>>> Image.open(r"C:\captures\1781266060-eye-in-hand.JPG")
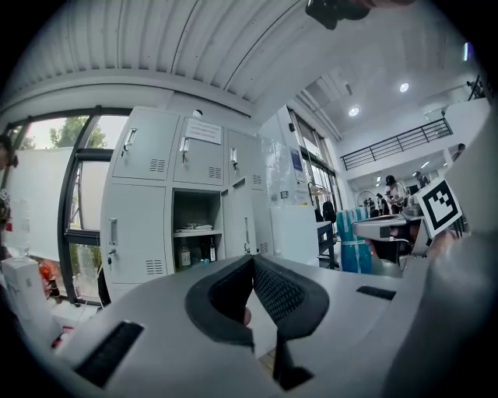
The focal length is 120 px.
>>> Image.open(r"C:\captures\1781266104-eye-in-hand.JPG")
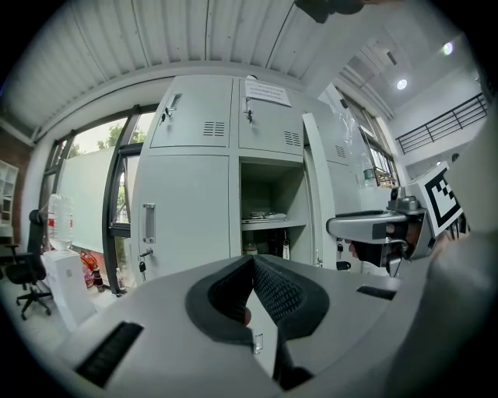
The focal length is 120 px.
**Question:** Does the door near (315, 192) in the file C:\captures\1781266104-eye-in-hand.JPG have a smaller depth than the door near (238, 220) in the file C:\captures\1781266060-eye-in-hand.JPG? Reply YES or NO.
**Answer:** YES

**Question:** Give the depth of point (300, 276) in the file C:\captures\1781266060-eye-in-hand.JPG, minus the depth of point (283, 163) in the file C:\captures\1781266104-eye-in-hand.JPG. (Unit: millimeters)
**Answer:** -326

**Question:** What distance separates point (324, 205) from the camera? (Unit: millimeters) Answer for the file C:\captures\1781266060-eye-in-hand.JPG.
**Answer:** 2763

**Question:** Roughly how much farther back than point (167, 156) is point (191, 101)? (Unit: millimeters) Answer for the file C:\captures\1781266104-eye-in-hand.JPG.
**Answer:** 47

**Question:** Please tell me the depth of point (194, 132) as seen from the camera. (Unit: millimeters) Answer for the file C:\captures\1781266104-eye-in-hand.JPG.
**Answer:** 325

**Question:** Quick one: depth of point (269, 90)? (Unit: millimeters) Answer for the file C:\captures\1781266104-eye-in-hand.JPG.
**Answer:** 437

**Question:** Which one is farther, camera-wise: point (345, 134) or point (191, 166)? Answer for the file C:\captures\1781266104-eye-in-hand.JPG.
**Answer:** point (345, 134)

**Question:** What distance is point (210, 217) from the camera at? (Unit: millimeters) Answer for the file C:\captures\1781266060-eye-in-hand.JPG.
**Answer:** 811

